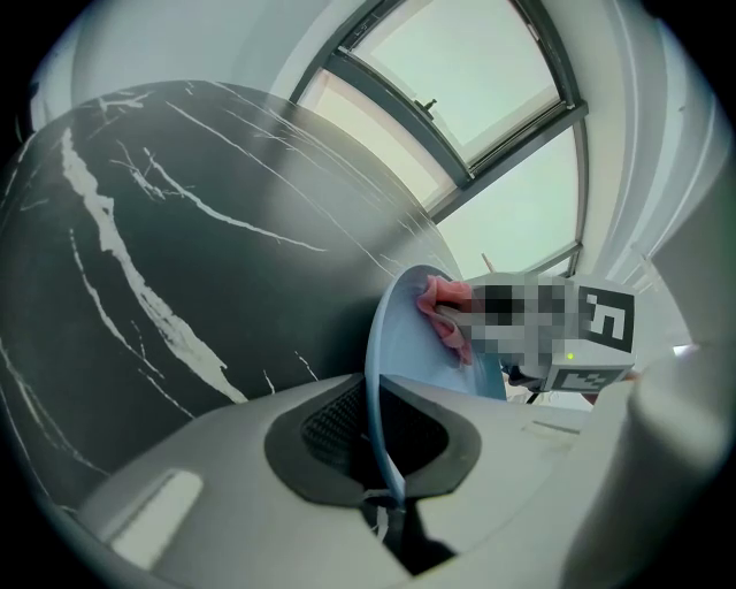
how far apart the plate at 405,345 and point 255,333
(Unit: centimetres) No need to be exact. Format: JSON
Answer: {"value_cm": 12}
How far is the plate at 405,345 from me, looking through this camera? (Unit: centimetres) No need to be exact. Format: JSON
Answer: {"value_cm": 15}
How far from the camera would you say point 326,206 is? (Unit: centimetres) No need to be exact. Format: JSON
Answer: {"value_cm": 17}
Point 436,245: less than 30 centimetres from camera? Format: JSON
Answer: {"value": false}
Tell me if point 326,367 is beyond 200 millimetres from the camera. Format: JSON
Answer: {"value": false}
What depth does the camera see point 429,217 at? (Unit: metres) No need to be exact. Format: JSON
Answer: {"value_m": 0.45}
